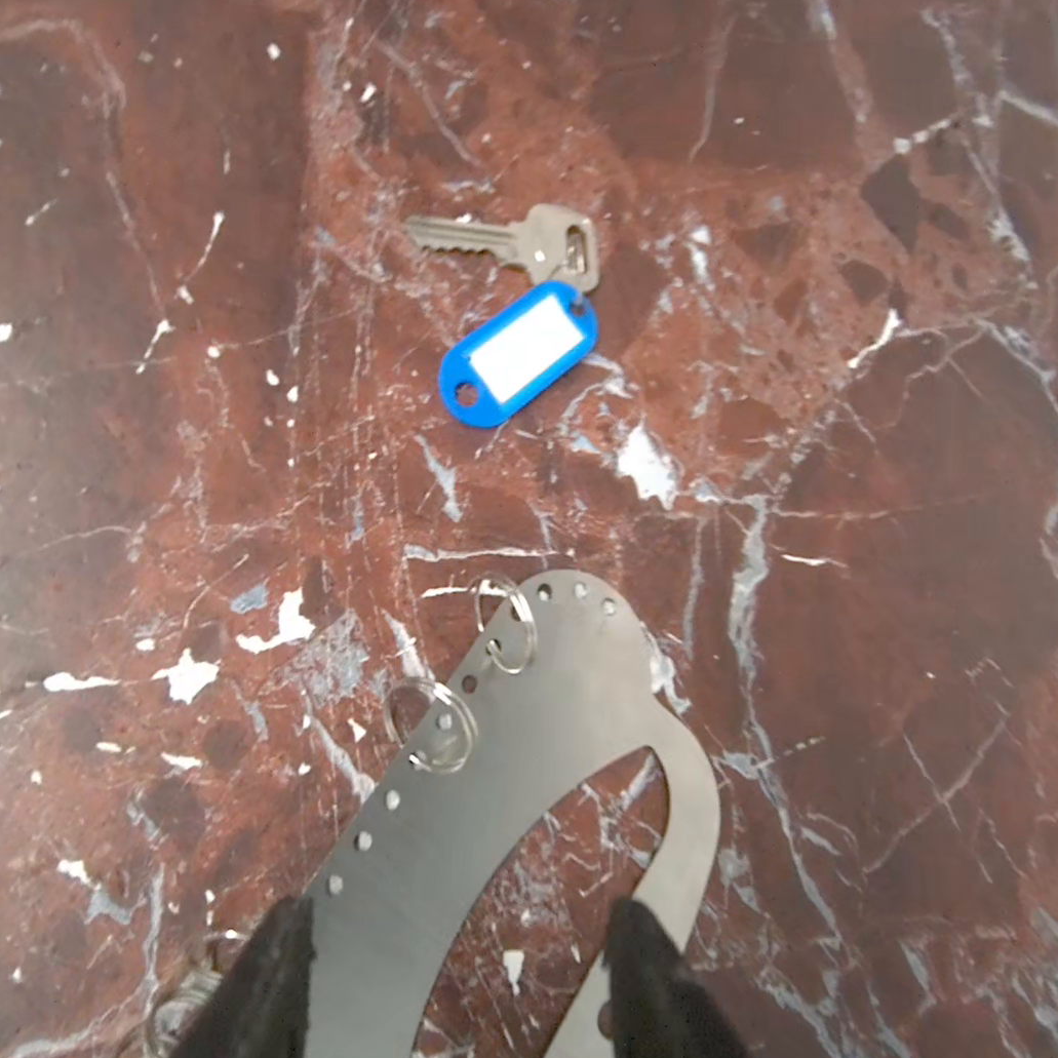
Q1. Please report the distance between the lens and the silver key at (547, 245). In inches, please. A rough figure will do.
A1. Approximately 7 in

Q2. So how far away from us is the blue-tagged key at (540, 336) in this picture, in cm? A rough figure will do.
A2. Approximately 18 cm

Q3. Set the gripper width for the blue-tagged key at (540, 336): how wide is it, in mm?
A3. Approximately 22 mm

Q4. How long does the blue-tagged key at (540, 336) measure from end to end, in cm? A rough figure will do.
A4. Approximately 5 cm

